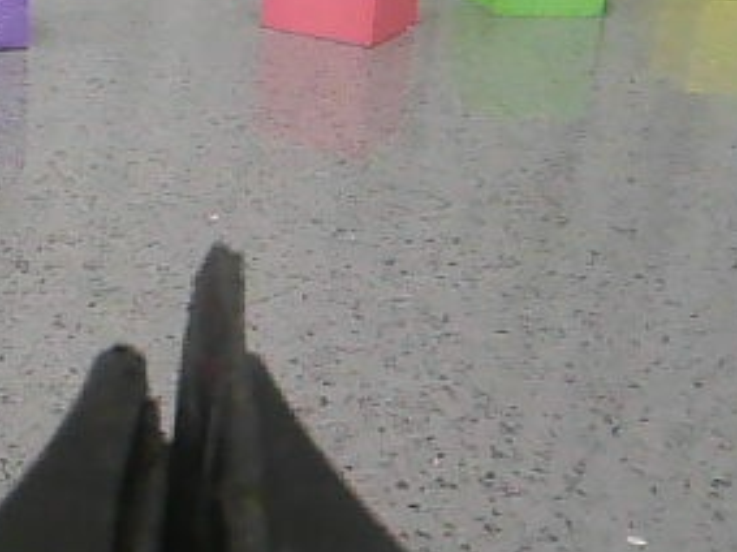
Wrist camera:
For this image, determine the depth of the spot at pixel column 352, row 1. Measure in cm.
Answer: The spot at pixel column 352, row 1 lies at roughly 60.8cm from the camera.
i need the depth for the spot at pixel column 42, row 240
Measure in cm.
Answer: In camera coordinates, the spot at pixel column 42, row 240 has a depth of 38.4cm.
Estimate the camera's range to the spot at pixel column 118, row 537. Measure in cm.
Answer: From where the picture was taken, the spot at pixel column 118, row 537 is about 8.8cm away.
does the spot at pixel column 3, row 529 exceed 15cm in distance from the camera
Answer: no
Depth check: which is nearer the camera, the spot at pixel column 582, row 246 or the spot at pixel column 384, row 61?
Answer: From the camera's viewpoint, the closer of the spot at pixel column 582, row 246 and the spot at pixel column 384, row 61 is the spot at pixel column 582, row 246.
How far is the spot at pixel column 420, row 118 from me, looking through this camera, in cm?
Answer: The camera sees the spot at pixel column 420, row 118 at a depth of 52.1cm.
